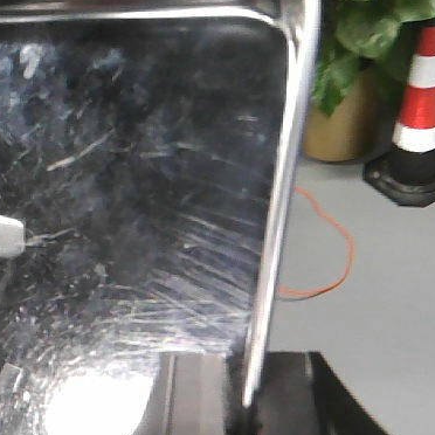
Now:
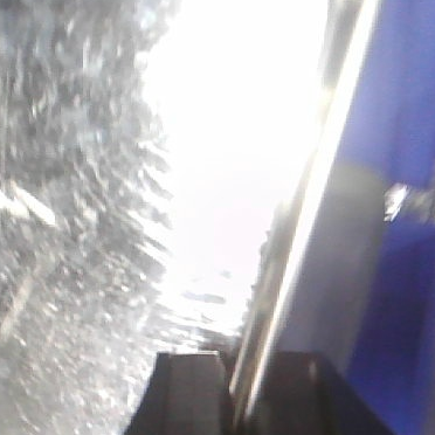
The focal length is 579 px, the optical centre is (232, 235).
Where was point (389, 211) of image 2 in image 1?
[247, 388]
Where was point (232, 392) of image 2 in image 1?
moved
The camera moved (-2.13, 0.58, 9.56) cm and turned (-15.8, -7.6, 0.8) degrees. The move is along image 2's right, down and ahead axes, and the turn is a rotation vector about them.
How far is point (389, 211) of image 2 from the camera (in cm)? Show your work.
In image 1: (247, 388)
Lens distortion: small
With the camera's turn undone = (247, 388) rotated by (15.8, 7.6, -0.8) degrees = (324, 225)
Parallax in x = 324 - 389 = -65 px
Pixels from centre = 324 - 232 = 92 px
Depth = (focal length * move right - pixels from centre * move ahead) / parallax = (579 * (-2.13) - 92 * 9.56) / (-65) = (-1233.27 - 879.52) / (-65) = -2112.79 / (-65) = 32.5 cm
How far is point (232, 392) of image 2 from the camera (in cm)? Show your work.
In image 1: it moved, so can't triangulate
Depth ~ 10.3 cm
